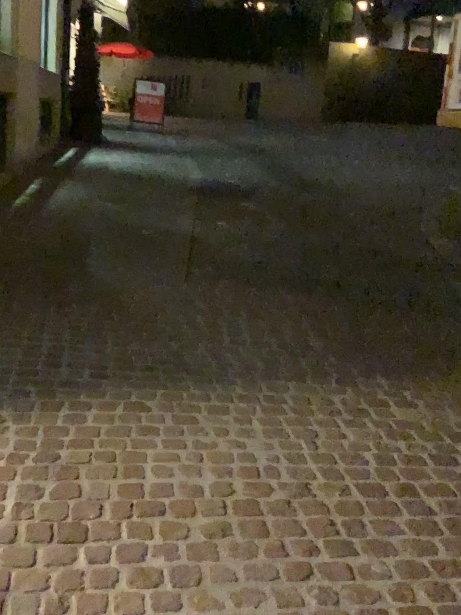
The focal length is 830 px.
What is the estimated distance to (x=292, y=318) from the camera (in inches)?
179

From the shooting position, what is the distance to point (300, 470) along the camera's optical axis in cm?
290

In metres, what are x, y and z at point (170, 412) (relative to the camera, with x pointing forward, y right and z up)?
(3.29, -0.23, -0.41)

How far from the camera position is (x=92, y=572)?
2.27m

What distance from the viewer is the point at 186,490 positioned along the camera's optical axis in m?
2.72

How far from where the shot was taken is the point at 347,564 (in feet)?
7.84

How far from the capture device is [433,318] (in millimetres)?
4737

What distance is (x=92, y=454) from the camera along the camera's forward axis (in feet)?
9.56

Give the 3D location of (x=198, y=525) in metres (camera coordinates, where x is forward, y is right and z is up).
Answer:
(2.53, -0.10, -0.65)

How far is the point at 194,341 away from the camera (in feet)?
13.4

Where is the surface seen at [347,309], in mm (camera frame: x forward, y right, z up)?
(4769, 656, -12)

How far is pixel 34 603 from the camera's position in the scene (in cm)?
213
